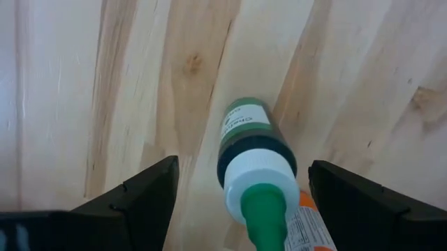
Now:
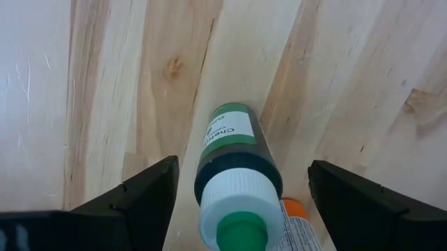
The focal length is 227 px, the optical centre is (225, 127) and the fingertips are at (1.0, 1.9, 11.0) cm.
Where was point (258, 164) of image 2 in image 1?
[275, 145]
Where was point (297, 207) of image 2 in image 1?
[306, 198]
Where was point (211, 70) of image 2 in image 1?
[227, 67]
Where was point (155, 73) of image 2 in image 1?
[175, 69]
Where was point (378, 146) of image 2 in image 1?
[384, 142]
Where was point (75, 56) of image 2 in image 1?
[102, 52]
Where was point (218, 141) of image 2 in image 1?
[237, 128]
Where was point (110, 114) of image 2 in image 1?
[132, 107]
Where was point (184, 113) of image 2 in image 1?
[201, 106]
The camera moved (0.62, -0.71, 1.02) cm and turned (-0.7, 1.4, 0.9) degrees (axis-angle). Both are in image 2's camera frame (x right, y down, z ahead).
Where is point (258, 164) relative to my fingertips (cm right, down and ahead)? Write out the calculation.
Match in image 1: (275, 145)
Lens distortion: small
Without the rotation = (275, 145) rotated by (0.7, -1.4, -0.9) degrees = (269, 141)
Disparity in y = 141 − 164 = -23 px
Pixels from centre = 141 − 127 = 14 px
Depth = (focal length × move down − pixels from centre × move ahead) ÷ disparity = (227 × (-0.71) − 14 × 1.02) ÷ (-23) = (-161.17 − 14.28) ÷ (-23) = -175.45 ÷ (-23) = 7.6 cm
Right of the camera = (x − centre x) × depth ÷ focal length = (258 − 225) × 7.6 ÷ 227 = 1.1 cm
Down from the camera = (y − centre y) × depth ÷ focal length = (164 − 127) × 7.6 ÷ 227 = 1.2 cm
Offset = (right, down, depth) − fingertips = (1.1, 1.2, 7.6) − (1.0, 1.9, 11.0) = (0.1, -0.7, -3.4) cm
Would closing now pinch that exact spot? maybe
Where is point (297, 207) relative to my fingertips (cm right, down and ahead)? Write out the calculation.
Match in image 1: (306, 198)
Lens distortion: small
Without the rotation = (306, 198) rotated by (0.7, -1.4, -0.9) degrees = (301, 193)
Disparity in y = 193 − 207 = -14 px
Pixels from centre = 193 − 127 = 66 px
Depth = (focal length × move down − pixels from centre × move ahead) ÷ disparity = (227 × (-0.71) − 66 × 1.02) ÷ (-14) = (-161.17 − 67.32) ÷ (-14) = -228.49 ÷ (-14) = 16.3 cm
Right of the camera = (x − centre x) × depth ÷ focal length = (297 − 225) × 16.3 ÷ 227 = 5.2 cm
Down from the camera = (y − centre y) × depth ÷ focal length = (207 − 127) × 16.3 ÷ 227 = 5.7 cm
Offset = (right, down, depth) − fingertips = (5.2, 5.7, 16.3) − (1.0, 1.9, 11.0) = (4.2, 3.8, 5.3) cm
Would closing now pinch that exact spot? no
